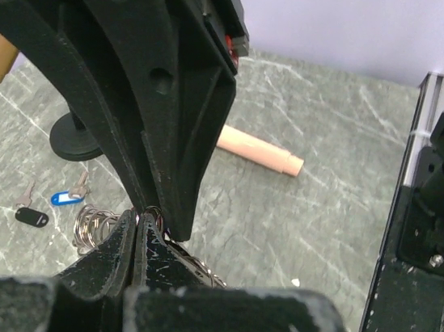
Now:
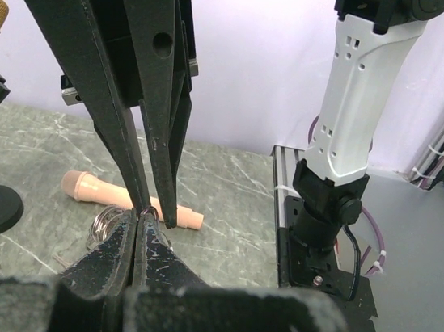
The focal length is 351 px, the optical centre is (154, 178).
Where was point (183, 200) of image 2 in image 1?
[284, 139]
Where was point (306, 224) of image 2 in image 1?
[439, 190]
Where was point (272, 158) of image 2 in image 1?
[419, 92]
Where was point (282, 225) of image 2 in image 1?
[407, 183]
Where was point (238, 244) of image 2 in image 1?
[340, 199]
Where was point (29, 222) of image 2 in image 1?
hidden
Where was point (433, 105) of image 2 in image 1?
out of view
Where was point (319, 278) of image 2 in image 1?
[440, 258]
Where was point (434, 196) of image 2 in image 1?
out of view
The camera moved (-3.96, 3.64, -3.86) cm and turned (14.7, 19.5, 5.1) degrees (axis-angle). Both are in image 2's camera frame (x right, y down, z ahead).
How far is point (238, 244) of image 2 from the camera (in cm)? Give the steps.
Same point in image 1: (340, 199)
Lens distortion: small
With the camera's turn undone = (340, 199) rotated by (-14.7, -19.5, -5.1) degrees = (215, 275)
Parallax in y = 275 - 244 = 31 px
Pixels from centre = 275 - 178 = 97 px
Depth = (focal length * move down - pixels from centre * move ahead) / parallax = (351 * 3.64 - 97 * (-3.86)) / 31 = (1277.64 - (-374.42)) / 31 = 1652.06 / 31 = 53.3 cm
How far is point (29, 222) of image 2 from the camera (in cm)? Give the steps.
Same point in image 1: hidden, so can't triangulate
Depth by eye: about 53.6 cm
